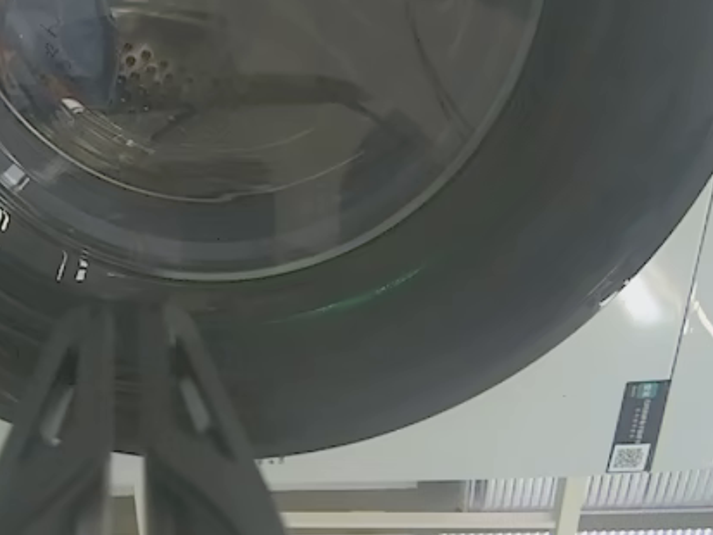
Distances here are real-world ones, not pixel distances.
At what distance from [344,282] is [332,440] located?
0.280ft

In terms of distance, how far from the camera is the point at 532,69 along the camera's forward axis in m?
0.408

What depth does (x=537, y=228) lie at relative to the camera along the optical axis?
16.93 inches

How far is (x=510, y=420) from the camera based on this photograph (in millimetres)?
507

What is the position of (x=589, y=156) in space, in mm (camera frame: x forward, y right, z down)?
(410, 101, -50)

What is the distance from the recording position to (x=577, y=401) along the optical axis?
508 mm

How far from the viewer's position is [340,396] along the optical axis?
459 mm

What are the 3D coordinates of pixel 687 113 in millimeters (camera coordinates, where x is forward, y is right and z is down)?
(401, 139, -67)

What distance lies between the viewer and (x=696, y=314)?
0.500 metres

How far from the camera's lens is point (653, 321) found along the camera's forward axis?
497 millimetres

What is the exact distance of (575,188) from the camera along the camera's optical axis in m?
0.417

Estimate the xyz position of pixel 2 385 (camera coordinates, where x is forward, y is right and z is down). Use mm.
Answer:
(407, -180, 62)

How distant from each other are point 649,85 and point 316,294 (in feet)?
0.598

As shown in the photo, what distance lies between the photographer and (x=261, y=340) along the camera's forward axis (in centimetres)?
45.4
